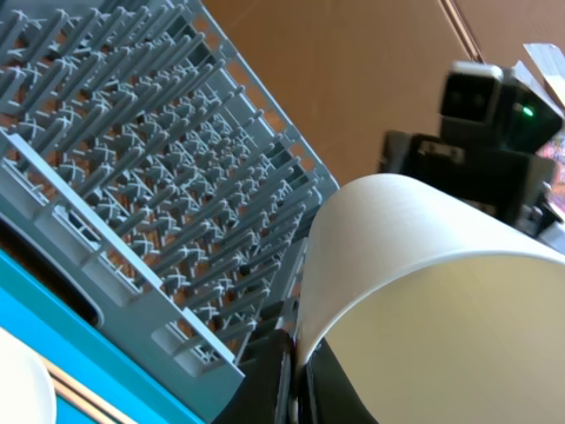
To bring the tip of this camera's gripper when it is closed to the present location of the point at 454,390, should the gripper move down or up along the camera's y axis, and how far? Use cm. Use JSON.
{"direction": "down", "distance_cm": 2.1}

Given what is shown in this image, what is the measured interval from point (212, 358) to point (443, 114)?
0.31 m

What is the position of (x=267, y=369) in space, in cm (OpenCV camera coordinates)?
(-0.3, 2.9, 7.2)

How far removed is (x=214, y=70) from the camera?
2.220ft

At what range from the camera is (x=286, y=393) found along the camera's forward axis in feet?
0.23

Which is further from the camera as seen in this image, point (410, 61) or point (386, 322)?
point (410, 61)

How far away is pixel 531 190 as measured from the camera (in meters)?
0.28

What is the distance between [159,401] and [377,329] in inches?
12.59

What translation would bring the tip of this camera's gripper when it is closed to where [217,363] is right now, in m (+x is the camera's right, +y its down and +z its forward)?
(-0.063, 0.107, 0.263)

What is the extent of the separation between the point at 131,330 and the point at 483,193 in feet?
1.12

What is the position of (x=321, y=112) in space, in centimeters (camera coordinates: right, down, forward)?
(10.1, -25.1, 96.3)

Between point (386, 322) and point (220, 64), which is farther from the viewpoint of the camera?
point (220, 64)

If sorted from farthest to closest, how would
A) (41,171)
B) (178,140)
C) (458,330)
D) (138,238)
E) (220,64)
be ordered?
(220,64) > (178,140) > (138,238) > (41,171) > (458,330)

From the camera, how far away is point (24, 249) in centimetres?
33.7

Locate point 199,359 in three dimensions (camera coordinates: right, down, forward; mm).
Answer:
(-78, 140, 365)

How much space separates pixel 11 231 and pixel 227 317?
9.86 inches

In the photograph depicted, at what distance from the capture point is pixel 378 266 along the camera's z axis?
7.5 centimetres

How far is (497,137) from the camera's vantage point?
1.063ft

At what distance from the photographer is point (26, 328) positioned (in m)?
0.33

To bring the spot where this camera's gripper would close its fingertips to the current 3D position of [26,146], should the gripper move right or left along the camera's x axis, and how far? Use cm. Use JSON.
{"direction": "left", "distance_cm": 19.7}

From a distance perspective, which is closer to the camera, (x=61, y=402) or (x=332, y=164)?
(x=61, y=402)

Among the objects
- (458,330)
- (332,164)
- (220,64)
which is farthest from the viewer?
(332,164)

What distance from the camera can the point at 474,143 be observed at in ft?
1.08

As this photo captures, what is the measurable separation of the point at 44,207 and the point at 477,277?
32.5 centimetres

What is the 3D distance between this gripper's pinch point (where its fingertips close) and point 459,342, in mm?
61

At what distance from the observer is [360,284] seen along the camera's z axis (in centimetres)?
7.3

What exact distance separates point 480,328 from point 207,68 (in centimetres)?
59.9
